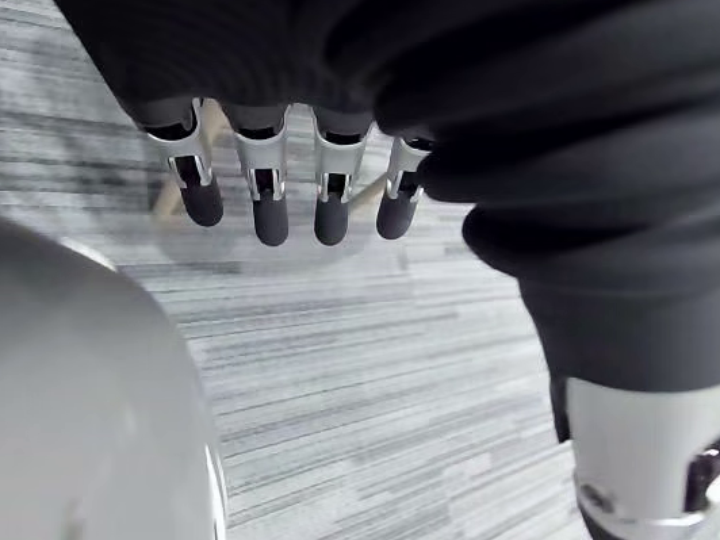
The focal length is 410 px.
Which is the closer of the two, the spot at (x=50, y=211) or the spot at (x=37, y=245)?
=> The spot at (x=37, y=245)
Checking: how far is the spot at (x=670, y=413) from my camera right now? I need it in cm.
=> Approx. 9.6 cm
Are the camera and the spot at (x=182, y=253) separated by more than 80 cm?
=> No
Less than 85 cm between the lens and the spot at (x=57, y=211)?
=> Yes
Distance from camera: which is greater, the spot at (x=658, y=385) or the spot at (x=456, y=475)?
=> The spot at (x=456, y=475)
